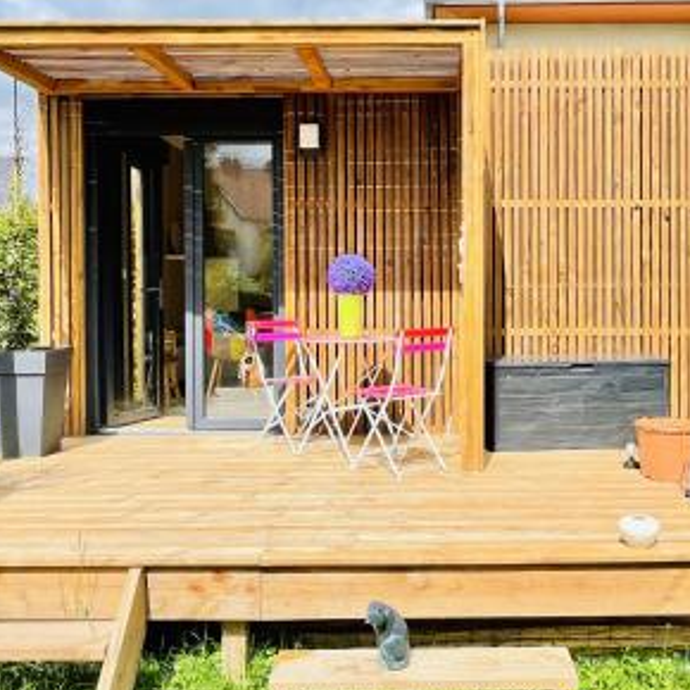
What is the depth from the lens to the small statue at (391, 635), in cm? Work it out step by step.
Edges: (377, 600), (403, 668)
True size parallel to the image plane ~ 22.8 cm
Apparent size = sqrt((403 - 377)**2 + (668 - 600)**2) = 73 px
Focal length ~ 750 px
Distance from the camera = focal length * true size / apparent size = 750 * 22.8 / 73 = 234.2 cm
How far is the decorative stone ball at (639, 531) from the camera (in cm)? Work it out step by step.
Edges: (617, 530), (661, 530)
True size parallel to the image plane ~ 16.2 cm
Apparent size = 661 - 617 = 44 px
Distance from the camera = focal length * true size / apparent size = 750 * 16.2 / 44 = 276.1 cm
